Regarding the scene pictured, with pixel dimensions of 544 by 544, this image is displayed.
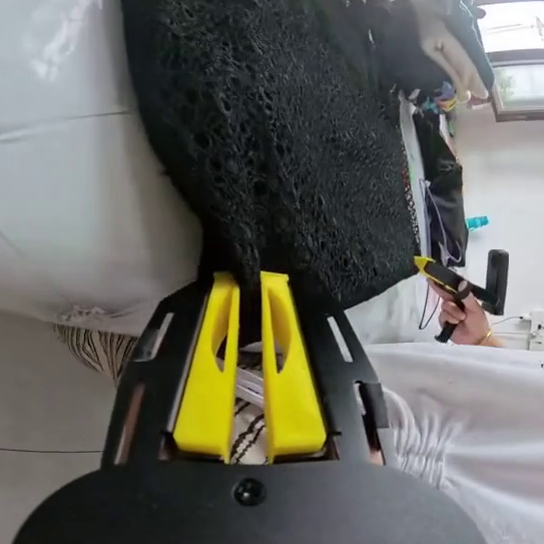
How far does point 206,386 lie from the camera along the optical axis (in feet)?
0.240

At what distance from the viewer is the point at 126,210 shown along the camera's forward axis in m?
0.144

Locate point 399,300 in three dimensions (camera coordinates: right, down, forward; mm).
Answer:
(275, 60, 573)

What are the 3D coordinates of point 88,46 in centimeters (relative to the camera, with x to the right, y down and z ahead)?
(-10.8, -13.7, 11.4)

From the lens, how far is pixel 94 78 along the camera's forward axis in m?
0.121

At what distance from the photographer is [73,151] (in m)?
0.119

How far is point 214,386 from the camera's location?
7.4cm

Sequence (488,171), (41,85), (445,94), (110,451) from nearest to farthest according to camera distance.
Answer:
(110,451) → (41,85) → (445,94) → (488,171)

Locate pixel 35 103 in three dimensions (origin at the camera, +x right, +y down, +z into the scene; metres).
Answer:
(-0.124, -0.090, 0.100)

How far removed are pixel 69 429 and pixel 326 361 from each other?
1.073 metres

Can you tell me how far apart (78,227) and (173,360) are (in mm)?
102

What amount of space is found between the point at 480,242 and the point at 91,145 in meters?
2.576

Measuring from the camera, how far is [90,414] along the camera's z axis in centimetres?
77.4

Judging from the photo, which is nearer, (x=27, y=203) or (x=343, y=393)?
(x=343, y=393)

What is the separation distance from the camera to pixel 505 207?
183.2 centimetres

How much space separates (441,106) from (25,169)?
0.987 m

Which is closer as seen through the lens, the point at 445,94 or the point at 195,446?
the point at 195,446

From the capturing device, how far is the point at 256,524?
0.132 feet

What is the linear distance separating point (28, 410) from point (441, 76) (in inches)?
63.63

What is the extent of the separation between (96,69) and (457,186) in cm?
106.5

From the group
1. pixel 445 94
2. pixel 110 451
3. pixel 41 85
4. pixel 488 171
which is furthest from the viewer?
pixel 488 171

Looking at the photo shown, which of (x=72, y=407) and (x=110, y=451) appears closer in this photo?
(x=110, y=451)

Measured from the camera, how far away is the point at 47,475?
2.040 feet
